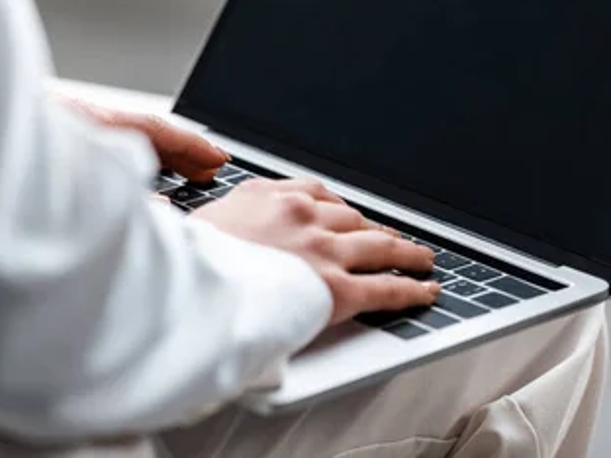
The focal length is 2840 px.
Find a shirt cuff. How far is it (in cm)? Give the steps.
Pixel: (271, 298)
Edge pixels: (206, 222), (298, 349)
Span in the image = √((298 - 206)² + (349 - 222)²) = 157 px
Real span ≈ 6.6 cm
Distance from the camera = focal length · real span / span in the image = 2840 · 6.6 / 157 = 119.4 cm
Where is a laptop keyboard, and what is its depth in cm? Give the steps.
Pixel: (449, 263)
Edge pixels: (159, 177), (543, 294)
Span in the image = √((543 - 159)² + (294 - 177)²) = 401 px
Real span ≈ 19.0 cm
Distance from the camera = focal length · real span / span in the image = 2840 · 19.0 / 401 = 134.6 cm
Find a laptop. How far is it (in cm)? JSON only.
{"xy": [480, 53], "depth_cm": 145.2}
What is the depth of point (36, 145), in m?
1.088
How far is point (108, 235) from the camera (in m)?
1.105
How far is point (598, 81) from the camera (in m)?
1.407
